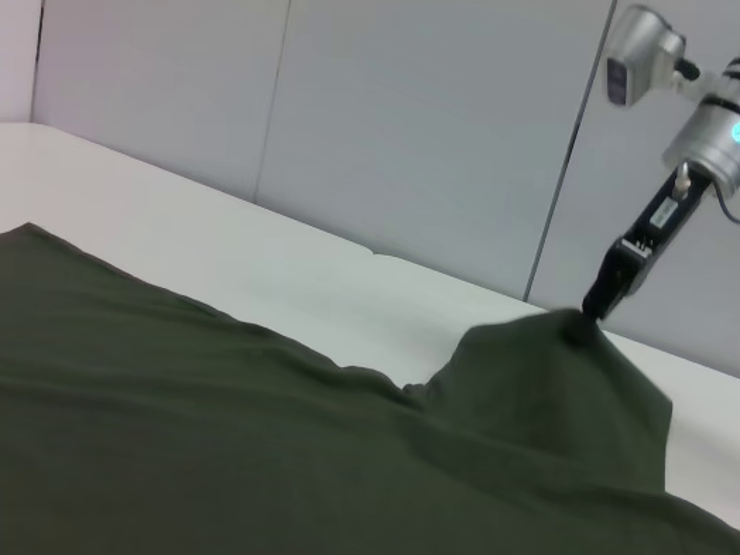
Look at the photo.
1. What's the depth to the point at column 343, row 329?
about 73.8 cm
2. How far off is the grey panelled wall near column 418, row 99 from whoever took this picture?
about 95.4 cm
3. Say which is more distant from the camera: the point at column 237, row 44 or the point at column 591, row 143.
the point at column 237, row 44
